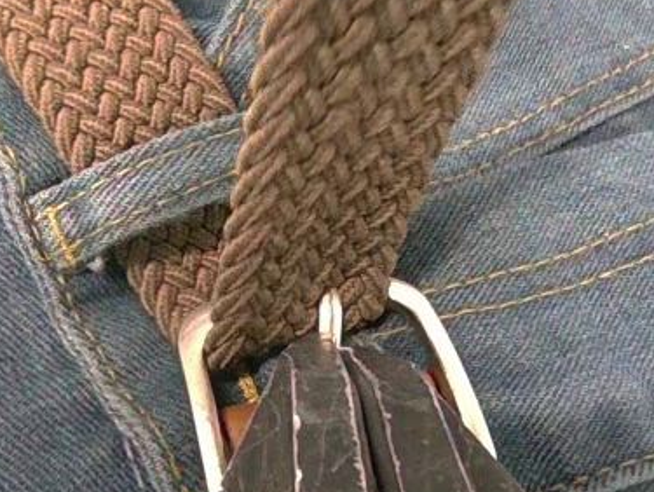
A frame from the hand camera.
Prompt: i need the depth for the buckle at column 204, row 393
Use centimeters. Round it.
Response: 10 cm

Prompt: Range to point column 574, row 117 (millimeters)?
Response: 150 mm

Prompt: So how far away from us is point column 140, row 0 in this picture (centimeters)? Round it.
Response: 12 cm

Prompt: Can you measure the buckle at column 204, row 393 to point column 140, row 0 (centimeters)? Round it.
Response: 7 cm

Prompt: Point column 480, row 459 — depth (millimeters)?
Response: 69 mm

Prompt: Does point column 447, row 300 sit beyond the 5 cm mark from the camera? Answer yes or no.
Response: yes

